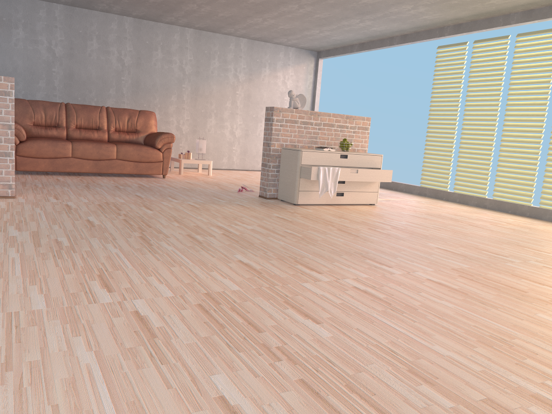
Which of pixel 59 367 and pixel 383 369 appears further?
pixel 383 369

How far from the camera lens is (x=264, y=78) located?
9.26 m

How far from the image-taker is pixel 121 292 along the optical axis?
213cm

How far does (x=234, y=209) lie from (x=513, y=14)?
4338 mm

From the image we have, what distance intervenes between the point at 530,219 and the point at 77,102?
680cm

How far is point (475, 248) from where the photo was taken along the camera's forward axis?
371 centimetres

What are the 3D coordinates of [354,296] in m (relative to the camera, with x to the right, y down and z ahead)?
(0.38, 0.44, 2.33)

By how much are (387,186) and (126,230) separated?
546 centimetres

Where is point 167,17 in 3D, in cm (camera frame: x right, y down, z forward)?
(-175, -305, 770)

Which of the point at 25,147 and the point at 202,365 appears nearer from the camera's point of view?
the point at 202,365

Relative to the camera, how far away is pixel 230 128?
9.09 m

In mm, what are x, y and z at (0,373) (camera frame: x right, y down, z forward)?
(-800, 485, 1389)

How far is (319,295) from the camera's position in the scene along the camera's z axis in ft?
7.56

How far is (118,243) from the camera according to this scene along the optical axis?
2.99 meters

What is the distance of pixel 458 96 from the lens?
264 inches

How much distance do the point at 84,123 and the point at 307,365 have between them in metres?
6.24

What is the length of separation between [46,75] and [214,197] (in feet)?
13.4

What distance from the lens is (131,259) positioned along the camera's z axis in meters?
2.67

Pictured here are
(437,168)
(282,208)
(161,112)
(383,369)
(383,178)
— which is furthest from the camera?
(161,112)

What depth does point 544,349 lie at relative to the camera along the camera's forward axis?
1879 millimetres

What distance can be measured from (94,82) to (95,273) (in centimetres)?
626

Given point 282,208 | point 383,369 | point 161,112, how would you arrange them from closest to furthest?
1. point 383,369
2. point 282,208
3. point 161,112

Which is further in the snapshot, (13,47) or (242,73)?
(242,73)
